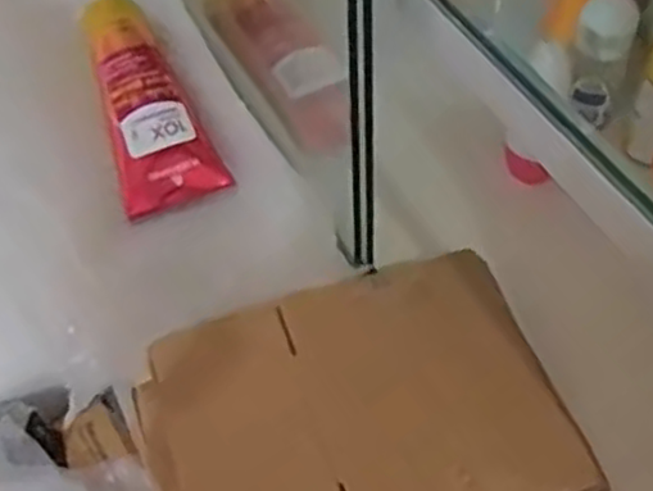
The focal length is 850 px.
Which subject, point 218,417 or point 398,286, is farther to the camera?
point 398,286

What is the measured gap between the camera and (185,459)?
44.3 cm

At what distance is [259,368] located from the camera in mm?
466

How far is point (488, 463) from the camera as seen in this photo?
43.0 cm

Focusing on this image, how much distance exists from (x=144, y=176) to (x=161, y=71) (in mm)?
87

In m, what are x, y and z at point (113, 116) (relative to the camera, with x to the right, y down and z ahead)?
(-0.152, -0.092, 0.605)

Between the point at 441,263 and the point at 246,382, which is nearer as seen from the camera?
the point at 246,382

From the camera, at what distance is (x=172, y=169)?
0.58m

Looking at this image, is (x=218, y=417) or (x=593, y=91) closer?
(x=218, y=417)

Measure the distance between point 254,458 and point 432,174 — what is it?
0.27 metres

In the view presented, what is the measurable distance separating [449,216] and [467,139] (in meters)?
0.06

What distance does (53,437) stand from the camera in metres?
1.31

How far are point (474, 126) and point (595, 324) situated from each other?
0.16 m

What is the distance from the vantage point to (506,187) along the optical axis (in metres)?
0.60

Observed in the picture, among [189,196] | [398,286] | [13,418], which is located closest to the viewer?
[398,286]

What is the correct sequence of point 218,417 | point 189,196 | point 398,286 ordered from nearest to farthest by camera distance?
point 218,417
point 398,286
point 189,196

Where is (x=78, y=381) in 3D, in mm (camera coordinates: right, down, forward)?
(-405, 223, 1380)

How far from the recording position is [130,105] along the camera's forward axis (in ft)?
1.97

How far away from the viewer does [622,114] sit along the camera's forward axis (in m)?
0.63

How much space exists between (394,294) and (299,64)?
0.21 m

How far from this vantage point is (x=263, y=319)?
485mm

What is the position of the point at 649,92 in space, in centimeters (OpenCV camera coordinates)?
(21.9, -10.3, 57.8)

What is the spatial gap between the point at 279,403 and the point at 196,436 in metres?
0.05
